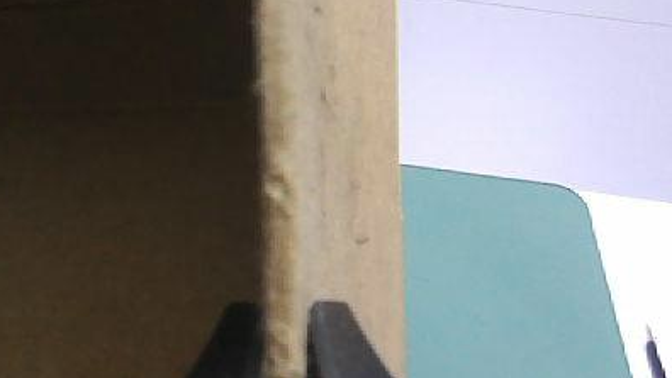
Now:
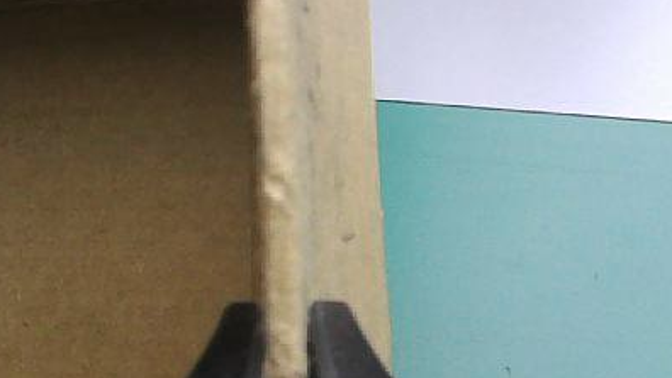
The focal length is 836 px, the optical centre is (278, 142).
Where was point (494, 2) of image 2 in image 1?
hidden
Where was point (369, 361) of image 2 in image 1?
on the gripper
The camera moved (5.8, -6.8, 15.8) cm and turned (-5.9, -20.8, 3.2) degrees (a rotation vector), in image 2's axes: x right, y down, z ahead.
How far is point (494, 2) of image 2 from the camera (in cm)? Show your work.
Match in image 1: hidden, so can't triangulate
Depth by eye: about 207.0 cm
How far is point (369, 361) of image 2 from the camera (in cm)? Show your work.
Match in image 1: it moves with the camera, so can't triangulate
Depth by eye: about 9.9 cm
